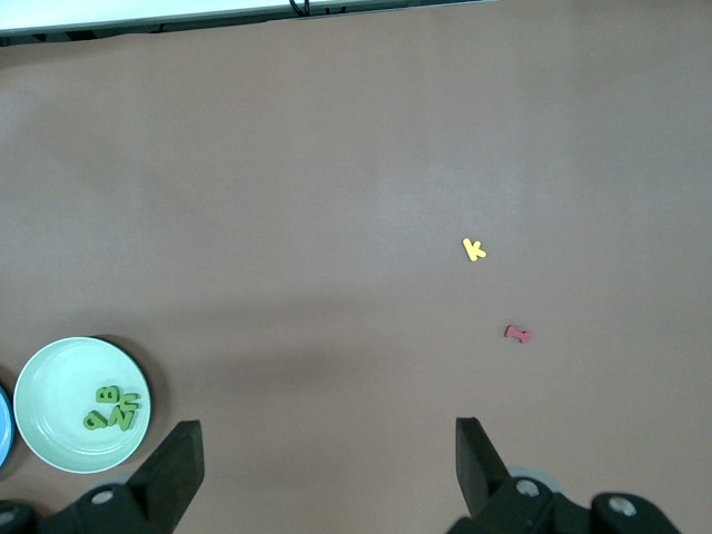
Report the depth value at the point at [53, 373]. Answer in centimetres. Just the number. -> 62.8
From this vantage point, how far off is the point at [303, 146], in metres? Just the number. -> 0.612
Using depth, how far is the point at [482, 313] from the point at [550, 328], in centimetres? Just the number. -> 10.0
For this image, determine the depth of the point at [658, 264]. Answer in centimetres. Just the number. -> 60.3
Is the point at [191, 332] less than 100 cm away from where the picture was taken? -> Yes
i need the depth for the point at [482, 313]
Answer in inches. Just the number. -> 24.2
